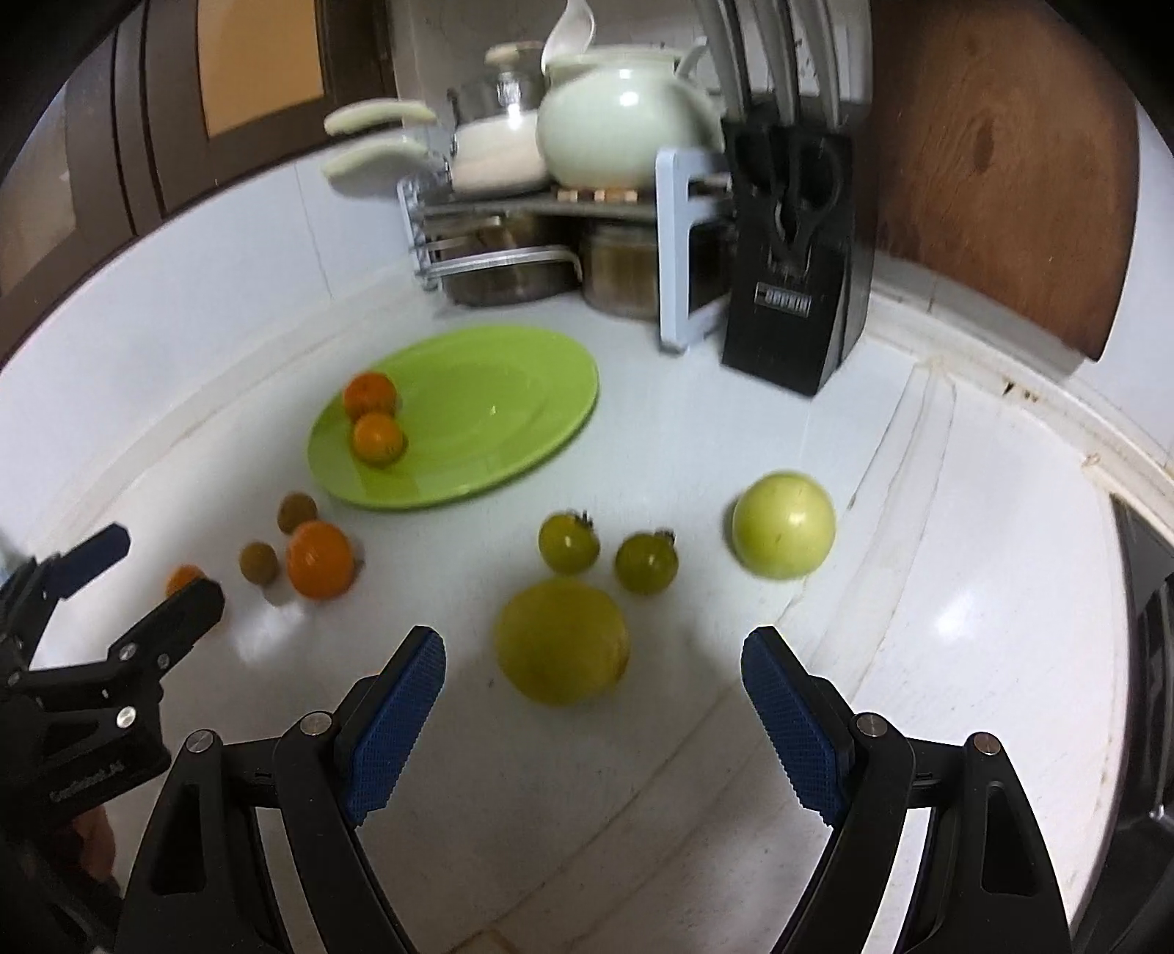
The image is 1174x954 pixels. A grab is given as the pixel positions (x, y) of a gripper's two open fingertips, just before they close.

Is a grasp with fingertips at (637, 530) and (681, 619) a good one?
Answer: Yes

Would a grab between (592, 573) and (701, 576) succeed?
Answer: No

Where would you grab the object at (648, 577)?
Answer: [[641, 520], [664, 635]]

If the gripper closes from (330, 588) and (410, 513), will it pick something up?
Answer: No

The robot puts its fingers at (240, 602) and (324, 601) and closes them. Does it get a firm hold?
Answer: No

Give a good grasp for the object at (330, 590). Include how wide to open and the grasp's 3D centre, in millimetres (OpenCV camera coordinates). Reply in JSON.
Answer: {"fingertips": [[289, 611], [369, 539]], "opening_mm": 62, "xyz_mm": [-143, 38, 213]}

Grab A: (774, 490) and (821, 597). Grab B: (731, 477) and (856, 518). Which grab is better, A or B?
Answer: A

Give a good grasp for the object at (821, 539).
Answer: [[710, 516], [847, 567]]

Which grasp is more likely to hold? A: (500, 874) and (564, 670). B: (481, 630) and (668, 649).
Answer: B

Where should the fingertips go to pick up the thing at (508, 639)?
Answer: [[481, 686], [651, 635]]

